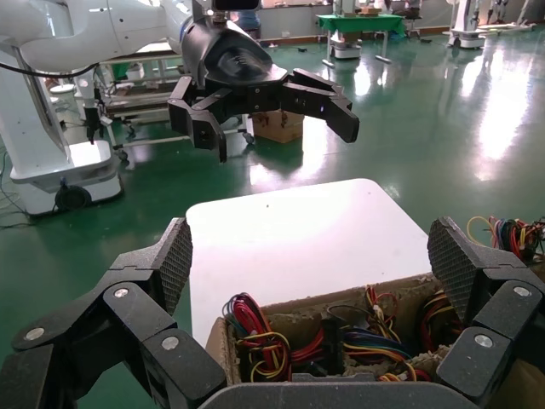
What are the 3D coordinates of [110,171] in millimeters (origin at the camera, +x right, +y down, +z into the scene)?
(-1059, -214, 2454)

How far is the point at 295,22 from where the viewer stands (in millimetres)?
6707

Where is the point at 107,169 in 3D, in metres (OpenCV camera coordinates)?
(-1.070, -0.224, 2.441)

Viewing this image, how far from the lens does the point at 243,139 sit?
3.254 meters

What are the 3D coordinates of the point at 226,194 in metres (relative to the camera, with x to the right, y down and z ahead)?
(-0.301, -0.064, 2.479)

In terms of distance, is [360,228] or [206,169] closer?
[360,228]

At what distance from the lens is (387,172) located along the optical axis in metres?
2.632

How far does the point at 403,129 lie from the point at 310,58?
10.619ft

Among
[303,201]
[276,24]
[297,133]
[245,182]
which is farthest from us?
[276,24]

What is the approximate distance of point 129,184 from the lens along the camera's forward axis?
268.4cm

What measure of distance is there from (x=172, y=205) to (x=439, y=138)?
88.33 inches

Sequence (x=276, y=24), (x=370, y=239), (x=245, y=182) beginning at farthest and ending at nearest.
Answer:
1. (x=276, y=24)
2. (x=245, y=182)
3. (x=370, y=239)

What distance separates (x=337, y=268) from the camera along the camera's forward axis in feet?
2.661

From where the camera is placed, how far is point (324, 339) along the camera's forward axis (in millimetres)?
359

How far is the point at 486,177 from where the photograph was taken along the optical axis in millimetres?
2507

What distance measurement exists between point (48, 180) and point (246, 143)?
4.895ft

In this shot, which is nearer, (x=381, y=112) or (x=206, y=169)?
(x=206, y=169)

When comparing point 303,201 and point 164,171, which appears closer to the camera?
point 303,201

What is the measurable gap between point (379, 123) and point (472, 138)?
31.48 inches

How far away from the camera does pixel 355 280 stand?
773 millimetres

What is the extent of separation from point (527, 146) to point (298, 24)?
4.988 metres

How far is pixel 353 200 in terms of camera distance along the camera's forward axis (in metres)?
1.050

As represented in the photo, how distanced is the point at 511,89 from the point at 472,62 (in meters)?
1.417
